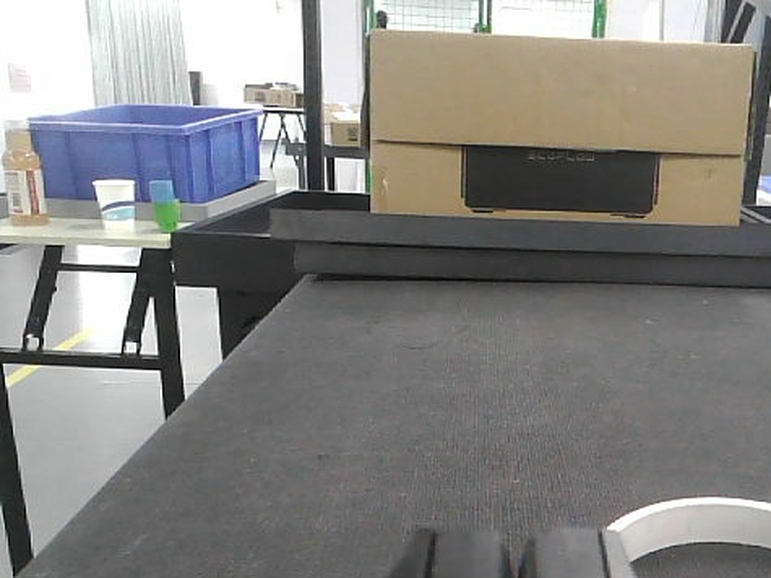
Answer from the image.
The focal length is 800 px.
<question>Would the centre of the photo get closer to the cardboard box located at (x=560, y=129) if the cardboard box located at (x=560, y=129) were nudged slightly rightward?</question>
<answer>No</answer>
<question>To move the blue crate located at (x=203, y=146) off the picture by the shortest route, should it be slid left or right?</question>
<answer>Left</answer>
